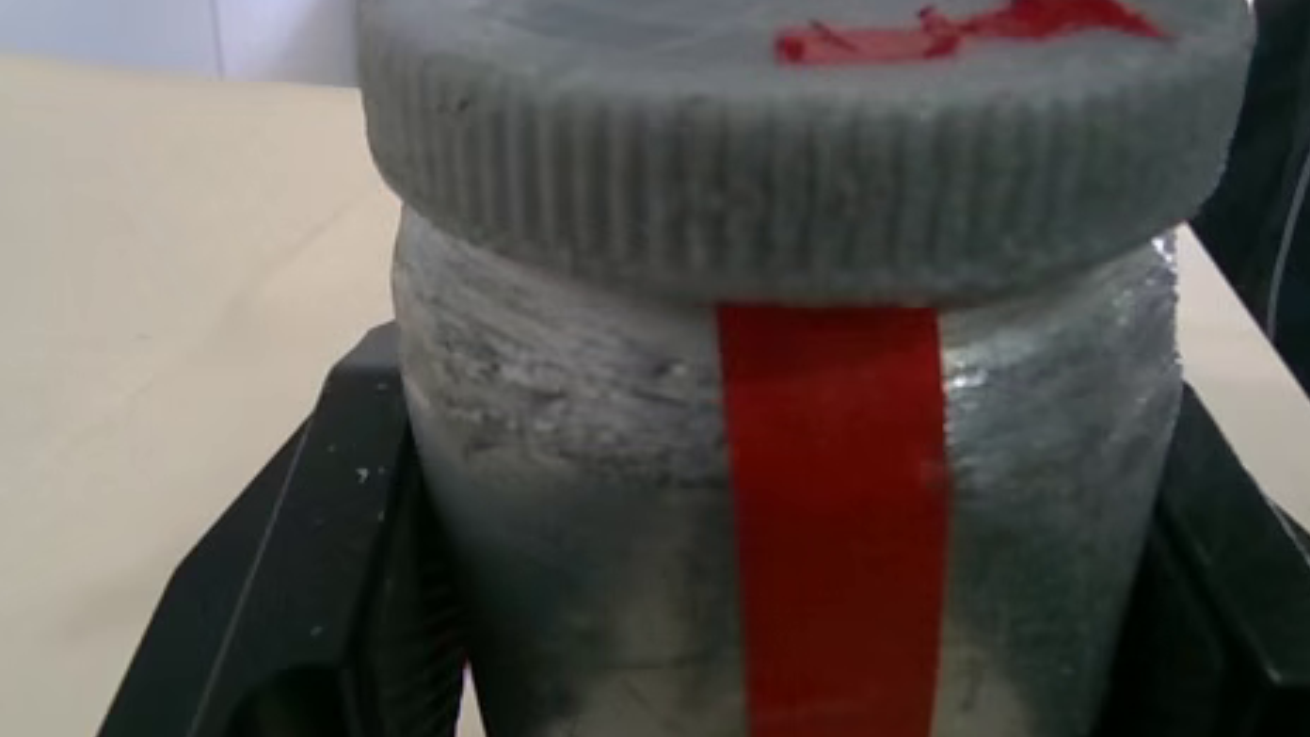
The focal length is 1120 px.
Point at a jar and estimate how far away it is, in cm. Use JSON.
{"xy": [806, 520], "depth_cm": 5.7}
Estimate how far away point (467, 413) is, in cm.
6.3
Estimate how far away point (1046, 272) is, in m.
0.054
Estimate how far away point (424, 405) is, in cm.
6.6
